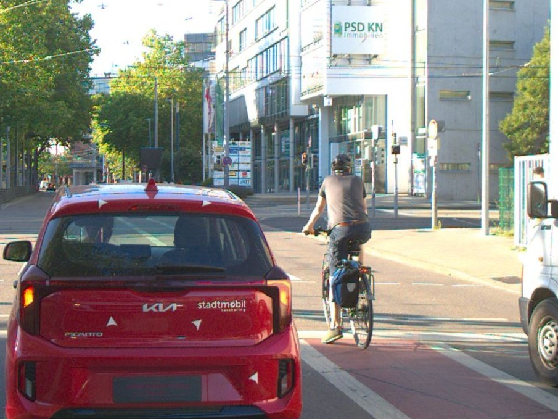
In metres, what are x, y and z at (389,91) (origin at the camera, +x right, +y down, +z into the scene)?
(7.38, -7.61, 68.28)

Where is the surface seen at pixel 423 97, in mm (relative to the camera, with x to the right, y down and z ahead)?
(8988, -6683, 63451)

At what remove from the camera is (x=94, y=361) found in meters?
4.95

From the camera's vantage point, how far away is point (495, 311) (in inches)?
501

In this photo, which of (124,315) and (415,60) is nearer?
(124,315)

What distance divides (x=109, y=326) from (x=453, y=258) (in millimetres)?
15608

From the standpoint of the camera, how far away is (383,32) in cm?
6778

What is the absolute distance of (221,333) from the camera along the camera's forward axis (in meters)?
5.13

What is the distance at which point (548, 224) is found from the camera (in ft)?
27.4

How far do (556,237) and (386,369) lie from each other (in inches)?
67.5

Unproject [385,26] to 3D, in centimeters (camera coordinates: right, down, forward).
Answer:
(717, -1181, 6817)

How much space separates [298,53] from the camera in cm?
7591

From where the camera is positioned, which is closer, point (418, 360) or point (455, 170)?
point (418, 360)

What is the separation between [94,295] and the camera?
196 inches

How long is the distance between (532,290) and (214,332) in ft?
14.4

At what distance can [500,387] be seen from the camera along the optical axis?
802 cm

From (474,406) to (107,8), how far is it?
30.9 meters

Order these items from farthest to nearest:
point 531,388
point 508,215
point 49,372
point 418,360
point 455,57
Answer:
1. point 455,57
2. point 508,215
3. point 418,360
4. point 531,388
5. point 49,372

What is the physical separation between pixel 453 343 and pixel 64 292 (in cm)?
586

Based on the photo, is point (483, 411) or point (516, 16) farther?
point (516, 16)

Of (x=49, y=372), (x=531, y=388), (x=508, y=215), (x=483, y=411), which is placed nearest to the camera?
(x=49, y=372)

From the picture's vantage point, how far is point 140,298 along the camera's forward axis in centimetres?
504

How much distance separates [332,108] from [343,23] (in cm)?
1017
